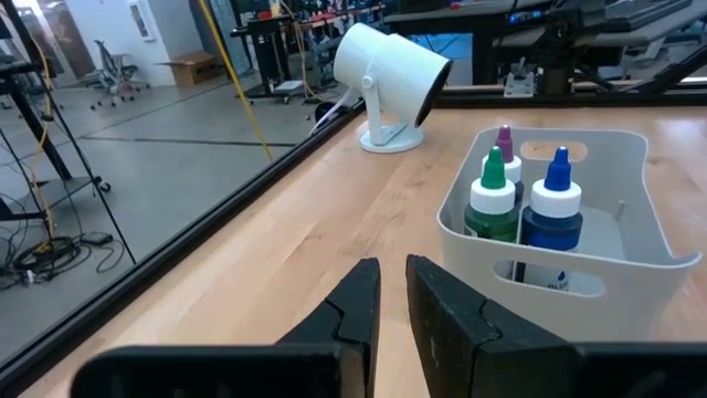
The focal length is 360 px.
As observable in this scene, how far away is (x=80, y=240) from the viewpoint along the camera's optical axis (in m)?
1.982

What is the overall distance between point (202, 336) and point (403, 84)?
1.287ft

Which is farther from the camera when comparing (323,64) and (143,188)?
(323,64)

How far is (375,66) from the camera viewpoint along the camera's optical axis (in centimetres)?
50.1

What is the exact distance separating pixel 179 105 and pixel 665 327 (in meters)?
5.114

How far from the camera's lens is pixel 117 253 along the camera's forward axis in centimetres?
181.6

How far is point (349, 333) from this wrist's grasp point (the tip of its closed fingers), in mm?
50

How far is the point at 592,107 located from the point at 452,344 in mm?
686

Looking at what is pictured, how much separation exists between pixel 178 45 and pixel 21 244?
3863mm

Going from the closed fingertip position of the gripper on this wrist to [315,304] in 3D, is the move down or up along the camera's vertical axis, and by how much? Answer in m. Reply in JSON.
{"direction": "down", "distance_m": 0.067}

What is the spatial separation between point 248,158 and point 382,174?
2.372 metres

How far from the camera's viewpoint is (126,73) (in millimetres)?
5019

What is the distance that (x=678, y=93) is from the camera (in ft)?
1.833

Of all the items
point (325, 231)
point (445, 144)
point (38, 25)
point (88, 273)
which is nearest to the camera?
point (325, 231)

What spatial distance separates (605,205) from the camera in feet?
1.123

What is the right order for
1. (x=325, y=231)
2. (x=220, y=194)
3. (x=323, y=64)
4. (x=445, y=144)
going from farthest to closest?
(x=323, y=64) → (x=220, y=194) → (x=445, y=144) → (x=325, y=231)

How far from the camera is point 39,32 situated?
4.538 metres

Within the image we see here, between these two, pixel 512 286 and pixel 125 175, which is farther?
pixel 125 175

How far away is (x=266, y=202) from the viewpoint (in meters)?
0.467

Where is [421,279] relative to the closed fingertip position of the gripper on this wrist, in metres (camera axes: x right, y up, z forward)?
(0.006, 0.001, -0.023)

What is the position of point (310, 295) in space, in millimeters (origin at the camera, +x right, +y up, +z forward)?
(-39, -81, 311)

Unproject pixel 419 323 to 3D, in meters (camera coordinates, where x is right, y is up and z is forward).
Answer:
(0.016, -0.030, 0.090)

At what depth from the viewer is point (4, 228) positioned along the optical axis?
221.9 centimetres

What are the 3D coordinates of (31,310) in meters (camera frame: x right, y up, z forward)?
(-1.406, -0.465, 1.532)

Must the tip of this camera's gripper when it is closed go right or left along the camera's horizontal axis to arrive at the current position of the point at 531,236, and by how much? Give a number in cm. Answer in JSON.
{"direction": "right", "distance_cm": 10.0}

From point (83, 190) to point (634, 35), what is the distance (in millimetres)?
3219

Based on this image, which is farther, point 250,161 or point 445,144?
point 250,161
